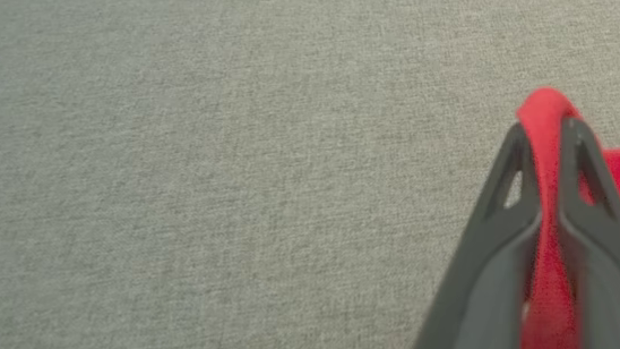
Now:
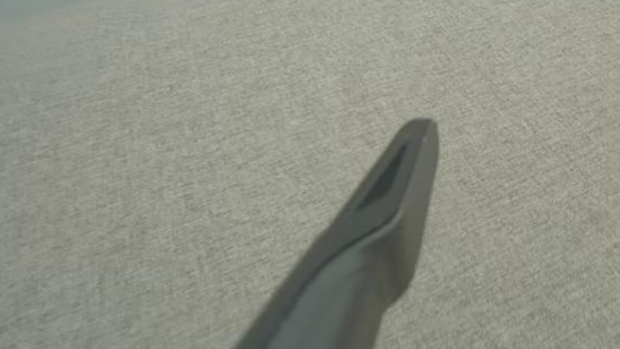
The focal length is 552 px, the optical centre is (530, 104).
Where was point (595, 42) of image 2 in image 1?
out of view
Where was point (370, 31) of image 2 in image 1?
out of view
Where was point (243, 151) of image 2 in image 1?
out of view
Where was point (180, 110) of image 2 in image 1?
out of view
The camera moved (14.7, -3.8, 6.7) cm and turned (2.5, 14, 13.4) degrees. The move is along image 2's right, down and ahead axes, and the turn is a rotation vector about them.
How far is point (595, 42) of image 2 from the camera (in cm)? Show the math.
Match in image 1: out of view, so can't triangulate
Depth by eye ~ 26.2 cm
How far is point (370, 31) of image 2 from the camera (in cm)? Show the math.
Match in image 1: out of view, so can't triangulate
Depth by eye ~ 26.5 cm
